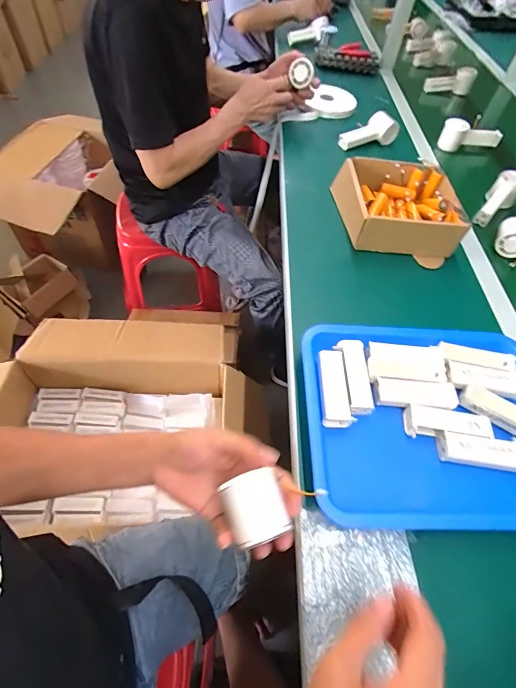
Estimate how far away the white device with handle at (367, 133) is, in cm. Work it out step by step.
Endpoints: (343, 151), (394, 119)
Actual size ≈ 14.9 cm
Size in pixels = √((394 − 343)² + (151 − 119)²) = 60 px
Focal length ≈ 360 px
Distance = focal length × actual size ÷ size in pixels = 360 × 14.9 ÷ 60 = 89.4 cm
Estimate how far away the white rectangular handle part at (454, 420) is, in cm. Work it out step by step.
Endpoints: (403, 421), (491, 423)
Actual size ≈ 11.3 cm
Size in pixels = √((491 − 403)² + (423 − 421)²) = 88 px
Distance = focal length × actual size ÷ size in pixels = 360 × 11.3 ÷ 88 = 46.2 cm
